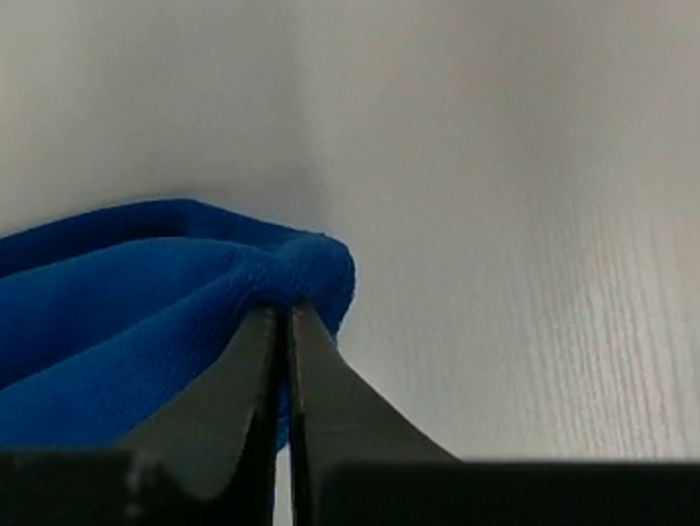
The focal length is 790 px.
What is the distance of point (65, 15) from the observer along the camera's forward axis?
0.250 meters

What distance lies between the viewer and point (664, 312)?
24.2cm

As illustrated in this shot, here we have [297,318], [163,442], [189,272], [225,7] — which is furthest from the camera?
[225,7]

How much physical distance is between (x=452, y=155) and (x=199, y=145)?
8.0 centimetres

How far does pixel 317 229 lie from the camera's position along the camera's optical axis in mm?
249

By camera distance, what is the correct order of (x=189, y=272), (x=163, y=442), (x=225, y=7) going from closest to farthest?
(x=163, y=442), (x=189, y=272), (x=225, y=7)

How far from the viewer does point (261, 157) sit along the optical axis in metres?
0.249

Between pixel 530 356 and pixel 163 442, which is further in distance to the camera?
pixel 530 356

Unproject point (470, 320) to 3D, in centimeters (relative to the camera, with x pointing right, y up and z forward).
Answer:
(3.7, -1.7, 24.7)

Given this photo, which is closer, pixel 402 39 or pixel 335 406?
pixel 335 406

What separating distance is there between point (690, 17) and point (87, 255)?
0.194 metres

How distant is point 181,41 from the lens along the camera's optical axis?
24.8 cm

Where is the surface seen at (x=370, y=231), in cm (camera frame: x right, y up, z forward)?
(0.6, 1.0, 24.8)

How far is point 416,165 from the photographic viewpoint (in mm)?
245

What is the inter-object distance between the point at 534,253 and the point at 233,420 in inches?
6.73

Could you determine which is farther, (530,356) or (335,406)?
(530,356)

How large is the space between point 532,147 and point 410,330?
0.221ft

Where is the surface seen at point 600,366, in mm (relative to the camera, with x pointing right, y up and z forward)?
(76, -31, 245)

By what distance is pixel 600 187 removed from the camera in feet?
0.790

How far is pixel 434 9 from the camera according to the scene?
0.241m

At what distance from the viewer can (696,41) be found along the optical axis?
0.770 feet

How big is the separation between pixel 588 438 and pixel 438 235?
77mm

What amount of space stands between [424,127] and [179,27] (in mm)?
85
